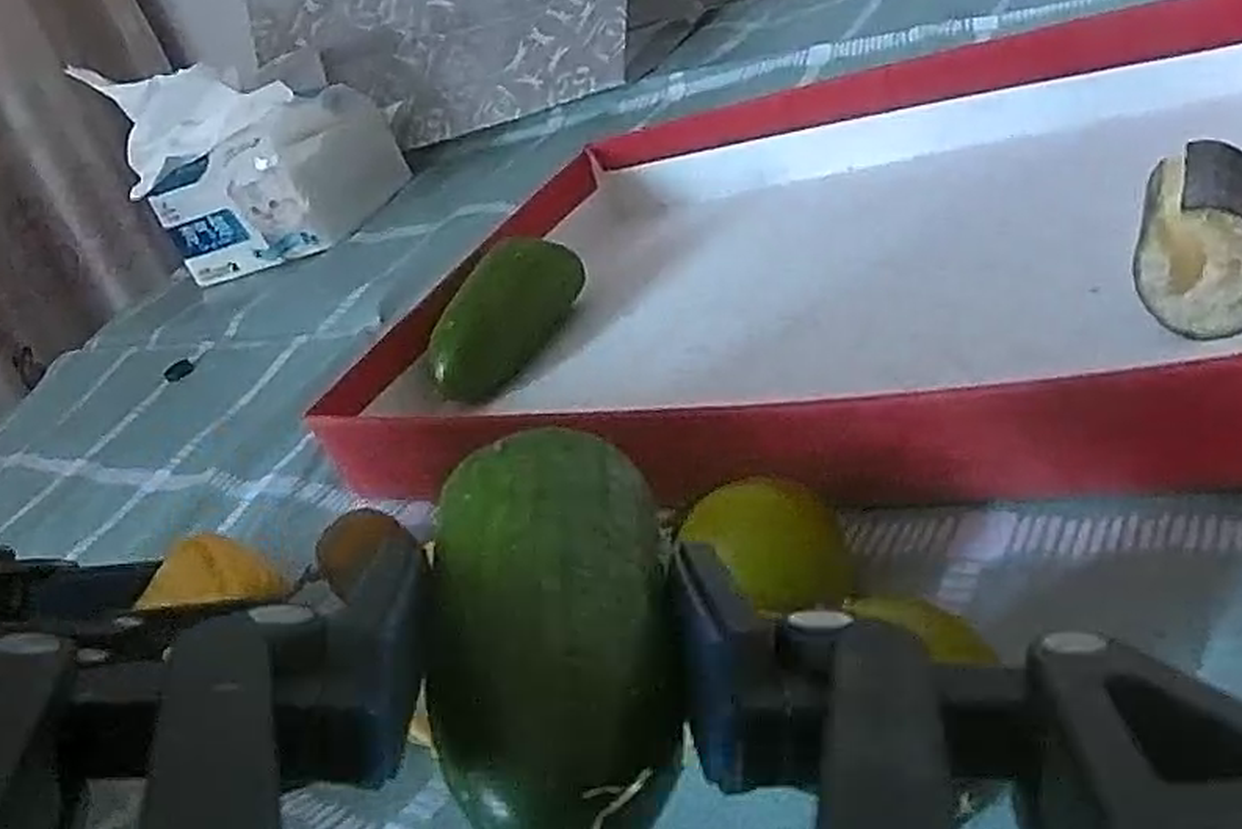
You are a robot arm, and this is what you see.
- Ignoring left and right, is the large green fruit near (550, 655) up or down from the dark green fruit near (506, 309) in the picture?
A. down B. up
- A
- Left or right: which way does the dark slice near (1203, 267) travel to reach the dark green fruit near (506, 309) in this shot?
A. left B. right
- A
- When the dark slice is the comparison point, does the large green fruit near (550, 655) sit closer to the camera or farther from it?
A. closer B. farther
- A
